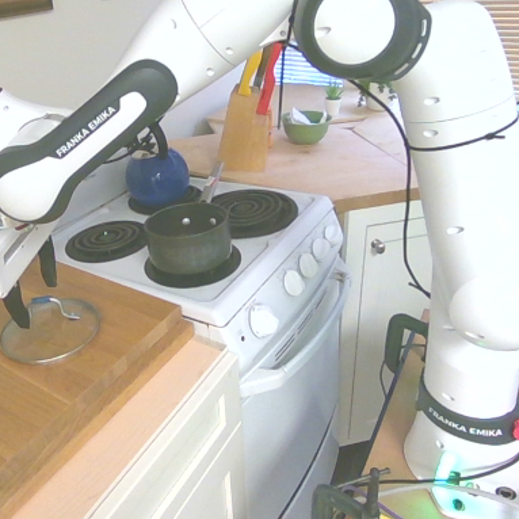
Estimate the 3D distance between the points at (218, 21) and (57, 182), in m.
0.24
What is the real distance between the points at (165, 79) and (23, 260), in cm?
37.1
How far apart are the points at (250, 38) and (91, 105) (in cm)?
18.0
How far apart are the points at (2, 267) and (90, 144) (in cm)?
25.2
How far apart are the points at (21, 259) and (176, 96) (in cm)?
35.4
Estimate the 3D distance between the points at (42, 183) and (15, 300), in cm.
26.4
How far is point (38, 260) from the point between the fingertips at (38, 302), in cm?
6.6
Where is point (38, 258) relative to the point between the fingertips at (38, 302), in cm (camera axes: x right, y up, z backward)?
-0.1, 7.0, -0.4
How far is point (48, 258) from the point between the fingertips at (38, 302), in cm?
7.3
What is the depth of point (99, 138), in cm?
58.8
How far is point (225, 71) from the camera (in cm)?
60.8
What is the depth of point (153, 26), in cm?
58.1
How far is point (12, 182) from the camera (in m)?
0.60
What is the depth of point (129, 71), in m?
0.57
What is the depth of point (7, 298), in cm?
79.2
